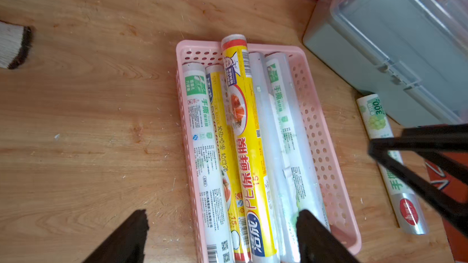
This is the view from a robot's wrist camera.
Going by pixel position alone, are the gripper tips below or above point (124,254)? above
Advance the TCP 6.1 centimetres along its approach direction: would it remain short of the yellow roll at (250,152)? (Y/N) Y
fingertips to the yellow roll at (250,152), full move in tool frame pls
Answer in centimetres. right: 4.5 centimetres; down: 8.1 centimetres; forward: 15.2 centimetres
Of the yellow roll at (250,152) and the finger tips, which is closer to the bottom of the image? the finger tips
